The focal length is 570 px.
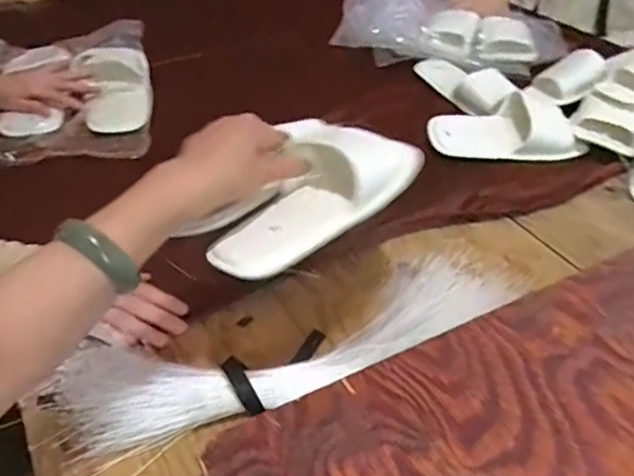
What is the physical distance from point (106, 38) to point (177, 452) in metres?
0.820

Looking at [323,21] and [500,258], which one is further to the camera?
[323,21]

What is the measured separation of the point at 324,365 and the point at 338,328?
5.7cm

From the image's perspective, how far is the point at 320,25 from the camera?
1.420 m

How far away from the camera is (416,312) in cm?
57.4

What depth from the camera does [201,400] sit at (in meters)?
0.484

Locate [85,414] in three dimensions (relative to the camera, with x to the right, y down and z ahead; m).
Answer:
(-0.191, 0.146, 0.472)

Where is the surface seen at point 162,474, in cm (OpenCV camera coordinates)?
(-12.3, 18.8, 45.2)

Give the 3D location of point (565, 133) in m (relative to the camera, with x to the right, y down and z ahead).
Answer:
(0.361, -0.152, 0.826)

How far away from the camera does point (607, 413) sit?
44.7 centimetres

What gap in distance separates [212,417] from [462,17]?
35.19 inches

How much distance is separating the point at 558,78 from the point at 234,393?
0.742 m

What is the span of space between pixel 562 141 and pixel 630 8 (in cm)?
75.6

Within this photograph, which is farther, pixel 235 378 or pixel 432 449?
pixel 235 378

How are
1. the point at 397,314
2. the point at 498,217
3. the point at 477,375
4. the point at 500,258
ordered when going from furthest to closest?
the point at 498,217 → the point at 500,258 → the point at 397,314 → the point at 477,375

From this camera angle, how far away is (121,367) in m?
0.516

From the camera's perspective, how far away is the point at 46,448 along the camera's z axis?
1.513 feet

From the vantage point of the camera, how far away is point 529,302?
53.6 centimetres

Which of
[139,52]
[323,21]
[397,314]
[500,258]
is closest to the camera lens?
[397,314]

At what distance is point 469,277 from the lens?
62.0 cm

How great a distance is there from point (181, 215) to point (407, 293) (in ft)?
0.915

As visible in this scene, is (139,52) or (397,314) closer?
(397,314)

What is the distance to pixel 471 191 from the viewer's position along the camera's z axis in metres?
0.759
